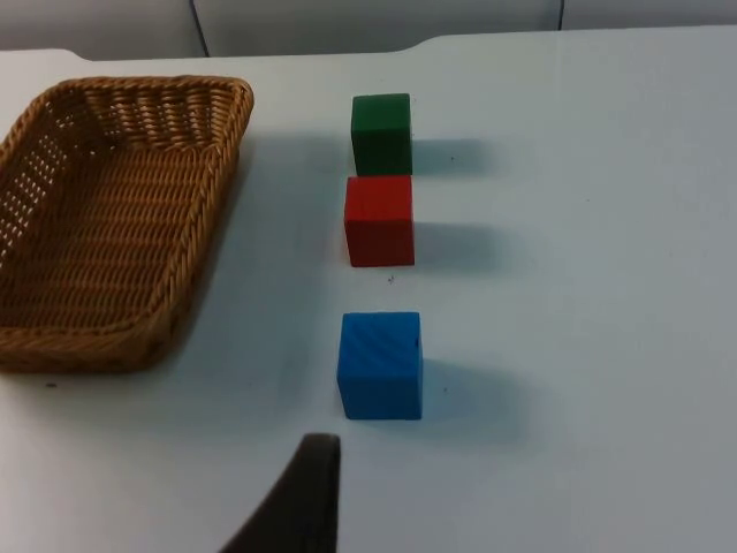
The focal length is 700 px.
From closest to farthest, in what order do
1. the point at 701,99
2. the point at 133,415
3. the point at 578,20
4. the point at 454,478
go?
the point at 454,478 < the point at 133,415 < the point at 701,99 < the point at 578,20

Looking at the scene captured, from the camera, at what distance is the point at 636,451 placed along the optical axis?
1.390 feet

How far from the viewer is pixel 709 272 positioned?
51.0cm

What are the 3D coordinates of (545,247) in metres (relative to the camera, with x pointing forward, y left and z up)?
(0.542, -0.137, 0.038)

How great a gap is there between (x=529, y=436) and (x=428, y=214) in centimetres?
21.5

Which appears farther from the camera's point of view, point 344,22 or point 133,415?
point 344,22

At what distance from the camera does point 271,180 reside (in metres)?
0.627

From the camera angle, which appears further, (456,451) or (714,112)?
(714,112)

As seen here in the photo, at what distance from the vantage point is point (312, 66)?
29.36 inches

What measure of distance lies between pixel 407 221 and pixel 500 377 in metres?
0.128

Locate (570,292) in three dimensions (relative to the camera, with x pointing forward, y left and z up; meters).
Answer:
(0.510, -0.147, 0.003)

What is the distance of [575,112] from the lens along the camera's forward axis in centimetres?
65.2

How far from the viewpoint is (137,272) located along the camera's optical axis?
550 mm

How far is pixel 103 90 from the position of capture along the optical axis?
635 millimetres

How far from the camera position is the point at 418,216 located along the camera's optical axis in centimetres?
57.9

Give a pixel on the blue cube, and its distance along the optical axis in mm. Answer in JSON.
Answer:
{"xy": [381, 363], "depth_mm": 419}

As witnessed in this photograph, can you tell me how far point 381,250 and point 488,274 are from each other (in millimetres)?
83

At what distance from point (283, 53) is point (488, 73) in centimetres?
27.0
